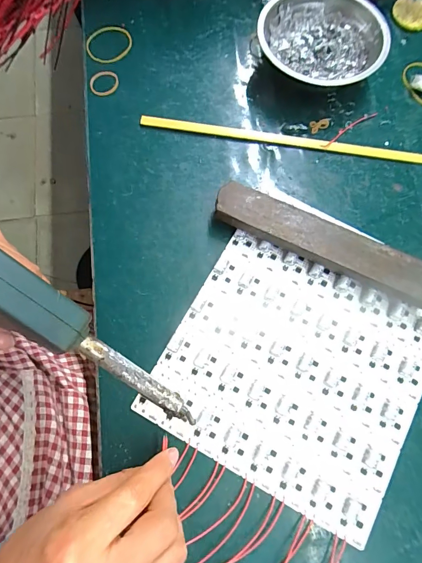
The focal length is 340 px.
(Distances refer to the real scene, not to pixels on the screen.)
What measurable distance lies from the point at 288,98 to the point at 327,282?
0.653 ft

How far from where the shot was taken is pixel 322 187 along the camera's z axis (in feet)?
1.12

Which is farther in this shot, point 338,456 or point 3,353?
point 3,353

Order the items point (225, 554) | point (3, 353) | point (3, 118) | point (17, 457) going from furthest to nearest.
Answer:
point (3, 118) > point (3, 353) > point (17, 457) > point (225, 554)

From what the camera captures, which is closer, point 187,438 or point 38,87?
point 187,438

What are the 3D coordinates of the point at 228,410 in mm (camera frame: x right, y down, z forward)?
(14, 106, 273)

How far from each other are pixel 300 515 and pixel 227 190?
10.64 inches

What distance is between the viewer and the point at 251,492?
0.841 feet

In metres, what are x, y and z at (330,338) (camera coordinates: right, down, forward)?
(0.103, 0.050, 0.295)

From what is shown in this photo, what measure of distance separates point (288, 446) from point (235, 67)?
390 mm

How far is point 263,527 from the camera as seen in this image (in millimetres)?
249

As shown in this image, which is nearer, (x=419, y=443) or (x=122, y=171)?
(x=419, y=443)

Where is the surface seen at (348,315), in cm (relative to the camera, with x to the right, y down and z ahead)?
(12.1, 3.1, 30.3)

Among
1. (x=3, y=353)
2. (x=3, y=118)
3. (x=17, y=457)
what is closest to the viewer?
(x=17, y=457)

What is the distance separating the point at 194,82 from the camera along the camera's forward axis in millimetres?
374

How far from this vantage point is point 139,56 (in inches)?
15.04

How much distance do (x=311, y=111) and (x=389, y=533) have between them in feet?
1.26

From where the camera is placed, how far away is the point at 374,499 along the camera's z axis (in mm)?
258

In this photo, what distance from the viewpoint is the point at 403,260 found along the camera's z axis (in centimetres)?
29.3

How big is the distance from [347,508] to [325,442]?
0.157ft

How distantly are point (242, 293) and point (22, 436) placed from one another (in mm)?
225

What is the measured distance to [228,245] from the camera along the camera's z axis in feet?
1.04

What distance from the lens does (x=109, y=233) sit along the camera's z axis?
317 mm
